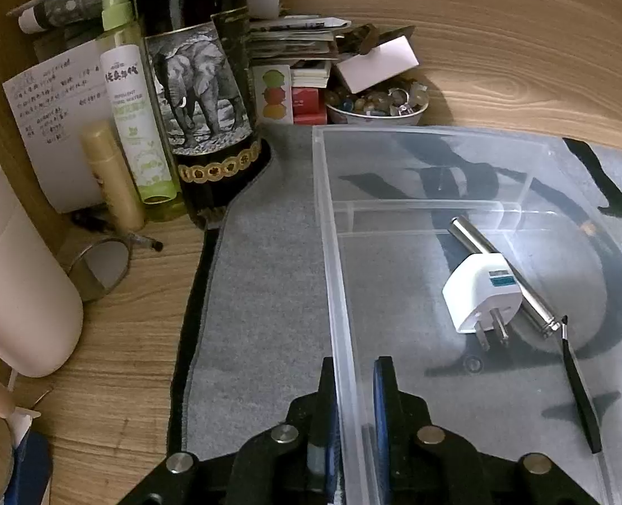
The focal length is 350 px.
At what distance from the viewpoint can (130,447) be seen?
0.516 feet

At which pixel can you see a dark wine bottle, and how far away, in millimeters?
(198, 86), 183 millimeters

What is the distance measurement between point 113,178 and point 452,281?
26.1 cm

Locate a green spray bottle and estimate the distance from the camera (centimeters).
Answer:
(130, 105), 21.1 centimeters

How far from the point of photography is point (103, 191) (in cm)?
25.3

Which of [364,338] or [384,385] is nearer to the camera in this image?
[384,385]

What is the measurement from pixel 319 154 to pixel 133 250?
0.609 ft

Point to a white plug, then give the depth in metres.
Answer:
(478,300), 0.159 metres

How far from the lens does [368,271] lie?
21.8 centimetres

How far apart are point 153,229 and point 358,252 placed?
0.18 metres

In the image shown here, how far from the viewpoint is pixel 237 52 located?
0.18 metres

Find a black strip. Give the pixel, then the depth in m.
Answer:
(579, 396), 0.143 m

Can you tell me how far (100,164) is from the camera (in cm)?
23.2

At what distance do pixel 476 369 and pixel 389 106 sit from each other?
239 mm

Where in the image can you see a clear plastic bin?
[338,256]

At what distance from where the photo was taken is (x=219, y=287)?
0.711 ft

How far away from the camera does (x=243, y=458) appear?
67mm

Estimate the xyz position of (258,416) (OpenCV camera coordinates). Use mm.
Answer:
(-29, 82, 160)

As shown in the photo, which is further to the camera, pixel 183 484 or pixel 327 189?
pixel 327 189

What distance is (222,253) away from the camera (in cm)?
22.9

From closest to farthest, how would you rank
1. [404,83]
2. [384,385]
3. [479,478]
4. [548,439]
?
[479,478]
[384,385]
[548,439]
[404,83]

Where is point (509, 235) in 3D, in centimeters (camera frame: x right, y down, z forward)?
(15.3, -1.6, 23.6)

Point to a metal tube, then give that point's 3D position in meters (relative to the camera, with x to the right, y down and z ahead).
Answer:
[529, 294], at (0.134, 0.024, 0.180)
